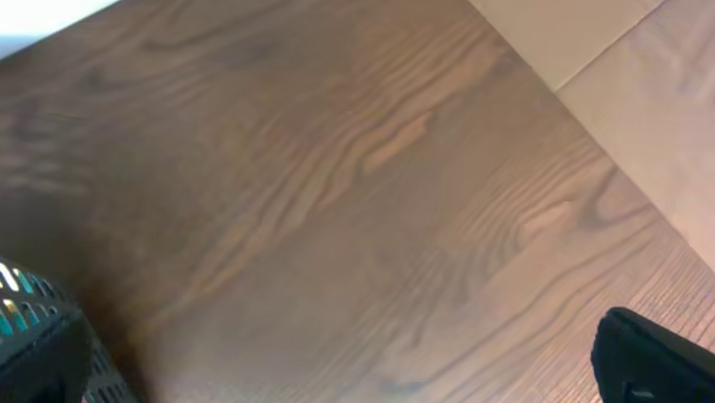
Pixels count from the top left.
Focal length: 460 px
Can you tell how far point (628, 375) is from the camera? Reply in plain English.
That's 8.6 cm.
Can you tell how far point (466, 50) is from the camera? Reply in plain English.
That's 59.7 cm.
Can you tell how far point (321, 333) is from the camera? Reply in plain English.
That's 48.6 cm.
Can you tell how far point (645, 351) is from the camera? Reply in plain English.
That's 8.0 cm.
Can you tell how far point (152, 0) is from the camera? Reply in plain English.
That's 54.2 cm.
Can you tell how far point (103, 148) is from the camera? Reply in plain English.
That's 49.2 cm.
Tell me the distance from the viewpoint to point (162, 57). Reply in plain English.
The depth is 52.8 cm.
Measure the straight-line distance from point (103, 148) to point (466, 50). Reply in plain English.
The distance is about 45.9 cm.
